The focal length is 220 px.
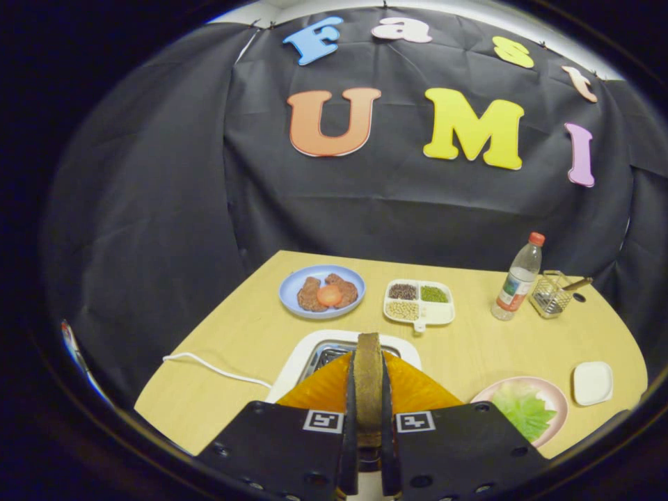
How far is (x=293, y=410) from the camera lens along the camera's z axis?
66 mm

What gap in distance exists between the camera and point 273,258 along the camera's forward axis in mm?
706

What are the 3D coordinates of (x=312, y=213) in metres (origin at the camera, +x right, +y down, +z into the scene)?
(-0.078, -0.145, 0.759)

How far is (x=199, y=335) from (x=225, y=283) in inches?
17.39

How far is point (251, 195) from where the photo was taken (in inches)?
30.84

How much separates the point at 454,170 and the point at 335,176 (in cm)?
38.8

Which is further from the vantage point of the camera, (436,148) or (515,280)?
(436,148)

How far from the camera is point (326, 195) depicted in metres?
0.727

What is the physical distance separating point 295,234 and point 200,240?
1.171ft

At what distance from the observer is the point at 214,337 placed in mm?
381

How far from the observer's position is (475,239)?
0.656 m

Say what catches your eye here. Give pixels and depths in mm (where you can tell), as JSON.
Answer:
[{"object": "blue plate", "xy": [323, 291], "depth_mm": 498}, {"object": "wooden table", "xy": [483, 348], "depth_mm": 319}, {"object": "pink plate", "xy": [552, 396]}, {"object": "toaster", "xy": [302, 355], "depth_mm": 187}, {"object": "greens", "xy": [523, 410]}, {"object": "bread slice", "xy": [367, 369]}]

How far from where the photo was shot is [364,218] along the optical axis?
729mm

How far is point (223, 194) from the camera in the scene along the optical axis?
2.426 feet

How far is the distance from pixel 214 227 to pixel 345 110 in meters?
0.640

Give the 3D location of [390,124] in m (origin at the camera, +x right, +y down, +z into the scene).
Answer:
(0.157, -0.461, 0.589)

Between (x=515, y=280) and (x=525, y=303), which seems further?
(x=525, y=303)
